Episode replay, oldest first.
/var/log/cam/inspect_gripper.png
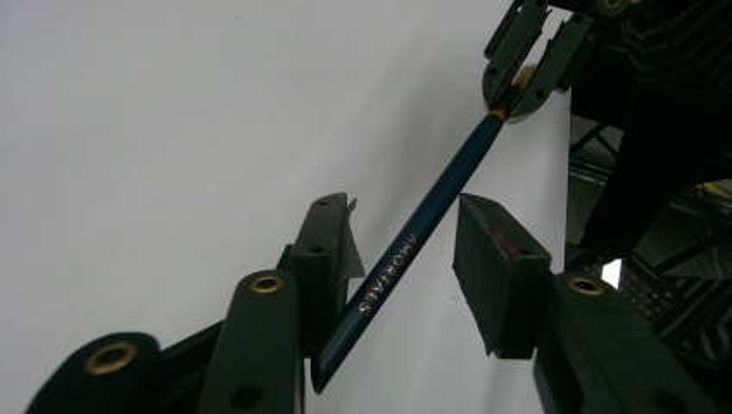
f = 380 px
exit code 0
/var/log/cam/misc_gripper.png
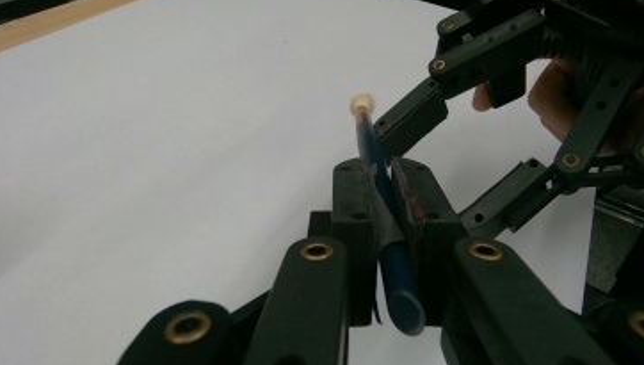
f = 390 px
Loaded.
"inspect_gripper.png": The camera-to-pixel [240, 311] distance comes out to 0.06m.
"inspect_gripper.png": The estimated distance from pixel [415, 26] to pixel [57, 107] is 0.31m.
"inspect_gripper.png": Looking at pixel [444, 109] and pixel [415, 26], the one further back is pixel [415, 26].
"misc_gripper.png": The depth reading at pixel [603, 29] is 0.13m.
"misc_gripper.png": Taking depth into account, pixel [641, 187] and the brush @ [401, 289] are 0.11m apart.
